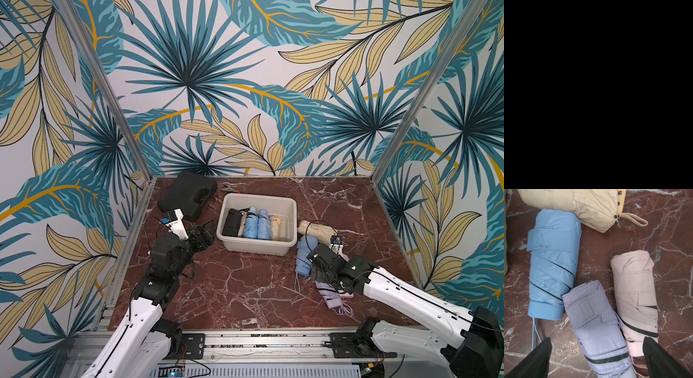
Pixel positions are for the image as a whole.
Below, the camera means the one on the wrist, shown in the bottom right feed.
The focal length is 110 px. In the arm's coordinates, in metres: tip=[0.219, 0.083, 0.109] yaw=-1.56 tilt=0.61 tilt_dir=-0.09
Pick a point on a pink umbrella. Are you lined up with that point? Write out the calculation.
Pink umbrella: at (635, 290)
Spot straight below the gripper: (595, 325)
Offset right in the picture ≈ 0.059 m
Offset up in the picture ≈ 0.048 m
Picture right, in the arm's axes = (cos(yaw), sin(yaw)) = (cos(-1.56), sin(-1.56)) = (0.011, -1.000)
Picture up, in the arm's axes = (-sin(yaw), cos(yaw)) = (1.000, 0.011)
Move = offset right · picture right + offset up · picture up = 0.059 · (0.011, -1.000) + 0.048 · (1.000, 0.011) = (0.049, -0.058) m
New position = tip + move = (0.219, 0.083) + (0.049, -0.058) = (0.268, 0.025) m
Distance to move = √(0.049² + (-0.058)²) = 0.076 m
Lined up (within 0.02 m)? 0.076 ≥ 0.02, so no
